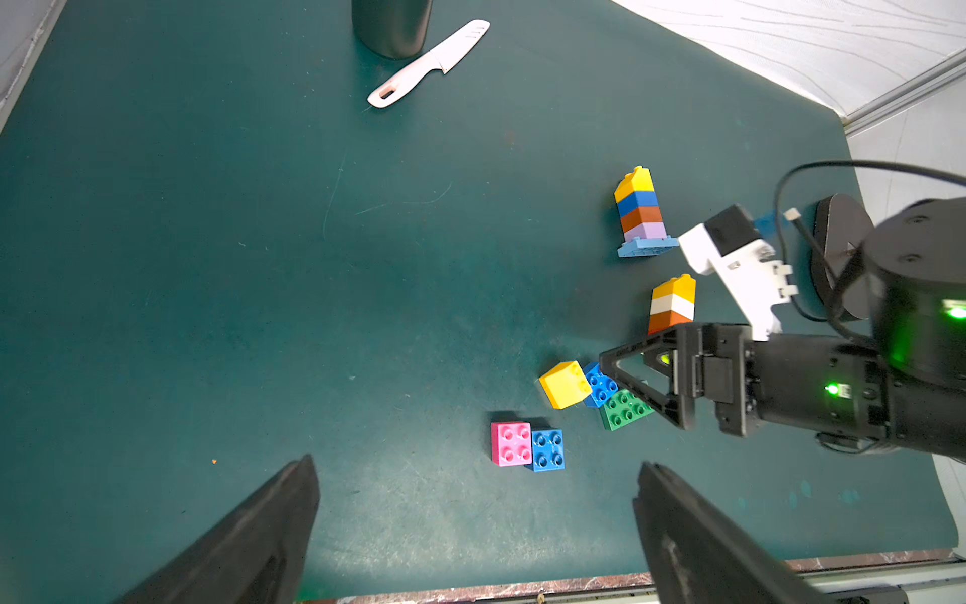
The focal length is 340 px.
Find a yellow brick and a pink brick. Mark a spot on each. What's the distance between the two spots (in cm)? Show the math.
Yellow brick: pixel (565, 384), depth ≈ 31.7 cm
Pink brick: pixel (511, 433), depth ≈ 29.9 cm
Difference across the image ≈ 6.3 cm
Depth difference = 31.7 - 29.9 = 1.8 cm
Straight-line distance = sqrt(difference across the image^2 + depth difference^2) = sqrt(6.3^2 + 1.8^2) = 6.6 cm
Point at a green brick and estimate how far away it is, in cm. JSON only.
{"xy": [625, 407], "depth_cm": 33.9}
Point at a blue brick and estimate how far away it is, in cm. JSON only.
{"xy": [548, 439], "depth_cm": 31.1}
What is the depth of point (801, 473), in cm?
41.4
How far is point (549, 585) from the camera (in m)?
0.295
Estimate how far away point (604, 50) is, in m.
0.475
